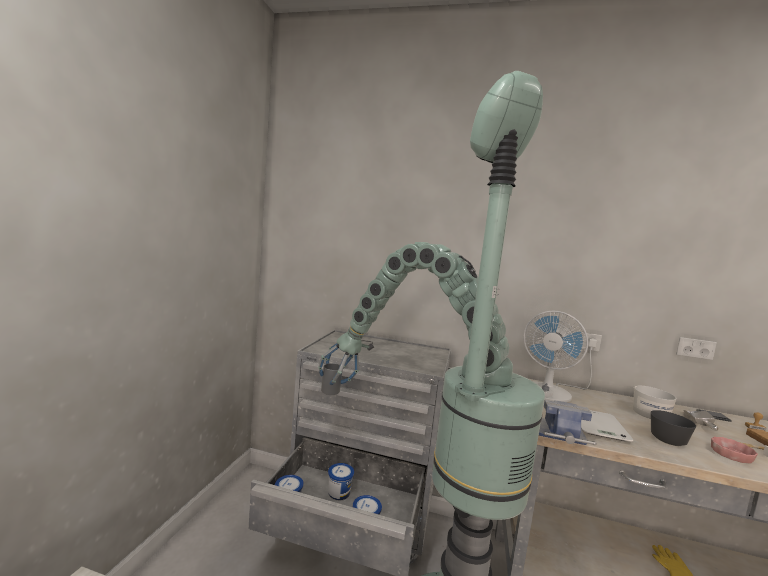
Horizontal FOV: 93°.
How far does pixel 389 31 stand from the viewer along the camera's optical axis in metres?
1.877

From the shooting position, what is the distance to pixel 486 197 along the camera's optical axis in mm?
1847

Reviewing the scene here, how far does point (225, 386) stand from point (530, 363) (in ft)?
5.441

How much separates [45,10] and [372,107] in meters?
1.295

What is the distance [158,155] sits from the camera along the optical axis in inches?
55.93

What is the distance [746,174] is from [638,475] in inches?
54.11

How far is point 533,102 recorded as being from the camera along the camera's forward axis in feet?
2.883

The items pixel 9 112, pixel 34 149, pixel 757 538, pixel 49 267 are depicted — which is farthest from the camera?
pixel 757 538

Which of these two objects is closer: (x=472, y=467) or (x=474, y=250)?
(x=472, y=467)

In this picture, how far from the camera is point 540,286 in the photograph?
182.8 cm

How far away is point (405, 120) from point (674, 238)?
1408 millimetres

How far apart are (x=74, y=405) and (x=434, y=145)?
1.857m

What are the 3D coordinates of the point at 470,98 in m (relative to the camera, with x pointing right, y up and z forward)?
(0.434, 0.950, 1.816)

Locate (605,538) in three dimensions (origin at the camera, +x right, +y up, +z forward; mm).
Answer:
(1033, -1169, 1690)

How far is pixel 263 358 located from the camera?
226.3 cm

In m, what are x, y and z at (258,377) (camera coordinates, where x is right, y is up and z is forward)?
(-0.792, -0.565, 2.286)

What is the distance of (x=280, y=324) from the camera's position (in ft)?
7.247

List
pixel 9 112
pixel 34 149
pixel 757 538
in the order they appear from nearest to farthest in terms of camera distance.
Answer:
pixel 9 112 < pixel 34 149 < pixel 757 538

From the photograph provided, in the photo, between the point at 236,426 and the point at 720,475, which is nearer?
the point at 720,475

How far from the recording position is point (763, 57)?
59.97 inches

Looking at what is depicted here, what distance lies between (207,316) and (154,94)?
38.50 inches

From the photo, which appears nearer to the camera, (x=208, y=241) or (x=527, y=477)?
(x=527, y=477)

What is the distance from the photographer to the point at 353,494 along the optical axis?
1639 millimetres
